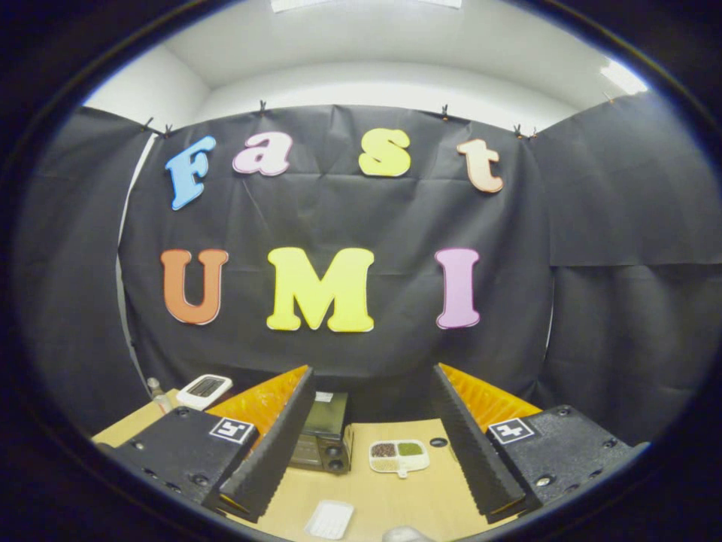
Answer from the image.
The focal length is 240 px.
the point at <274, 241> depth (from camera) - 77.7cm
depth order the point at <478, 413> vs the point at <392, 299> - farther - The point at <392, 299>
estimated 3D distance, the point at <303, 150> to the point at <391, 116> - 40.3cm
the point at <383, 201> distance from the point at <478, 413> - 78.9cm
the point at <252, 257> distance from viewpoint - 76.8cm
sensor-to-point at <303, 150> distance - 79.0cm
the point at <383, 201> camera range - 79.0cm
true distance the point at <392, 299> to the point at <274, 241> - 44.8cm
